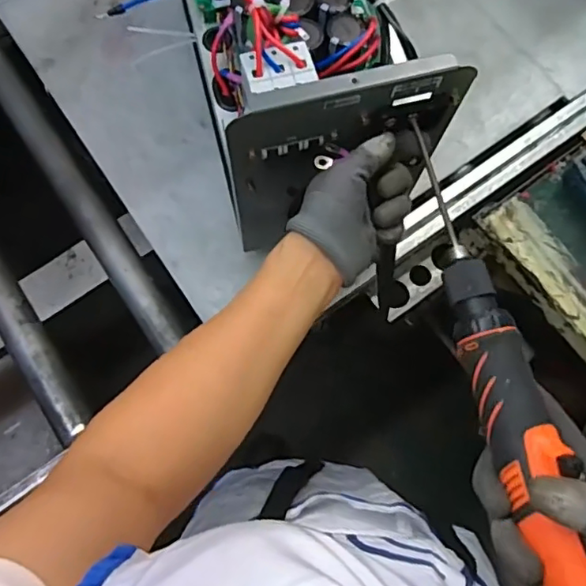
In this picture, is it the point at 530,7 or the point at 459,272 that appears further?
the point at 530,7

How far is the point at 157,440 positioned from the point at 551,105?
0.712 metres

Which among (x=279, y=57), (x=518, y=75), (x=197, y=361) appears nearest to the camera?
(x=197, y=361)

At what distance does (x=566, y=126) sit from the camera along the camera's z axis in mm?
767

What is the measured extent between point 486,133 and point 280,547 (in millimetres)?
679

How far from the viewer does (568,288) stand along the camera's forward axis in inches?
27.46

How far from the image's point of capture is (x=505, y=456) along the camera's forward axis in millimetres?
353

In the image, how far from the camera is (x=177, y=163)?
0.753m

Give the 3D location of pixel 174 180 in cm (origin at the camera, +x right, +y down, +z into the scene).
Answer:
(-16.0, -15.6, 74.6)

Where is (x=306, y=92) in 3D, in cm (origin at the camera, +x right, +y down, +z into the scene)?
(1.0, -15.0, 40.3)

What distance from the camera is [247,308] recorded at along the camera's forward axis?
1.313ft

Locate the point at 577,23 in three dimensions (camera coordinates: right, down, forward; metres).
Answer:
(0.421, -0.403, 0.805)

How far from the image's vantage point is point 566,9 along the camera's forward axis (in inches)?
31.95

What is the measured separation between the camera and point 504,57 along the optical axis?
2.618ft

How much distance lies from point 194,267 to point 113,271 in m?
0.112

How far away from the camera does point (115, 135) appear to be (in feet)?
2.471

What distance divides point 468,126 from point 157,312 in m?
0.494

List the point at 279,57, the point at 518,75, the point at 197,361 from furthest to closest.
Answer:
the point at 518,75, the point at 279,57, the point at 197,361

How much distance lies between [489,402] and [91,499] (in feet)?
0.798

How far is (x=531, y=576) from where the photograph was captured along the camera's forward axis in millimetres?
331

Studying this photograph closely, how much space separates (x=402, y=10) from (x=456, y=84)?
45.7 centimetres

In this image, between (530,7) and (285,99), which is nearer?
(285,99)

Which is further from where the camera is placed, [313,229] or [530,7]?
[530,7]
